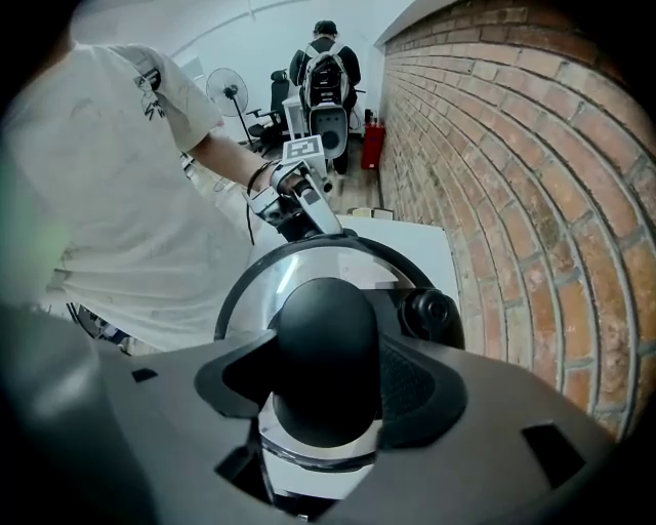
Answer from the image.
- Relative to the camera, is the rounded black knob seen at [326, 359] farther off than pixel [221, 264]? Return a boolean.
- false
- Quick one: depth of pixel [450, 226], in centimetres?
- 40.4 centimetres
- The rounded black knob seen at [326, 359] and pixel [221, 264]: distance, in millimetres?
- 380 millimetres
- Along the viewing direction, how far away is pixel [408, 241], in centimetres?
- 41.8 centimetres
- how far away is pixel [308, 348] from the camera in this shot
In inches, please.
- 3.5 inches
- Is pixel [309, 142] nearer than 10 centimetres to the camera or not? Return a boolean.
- false
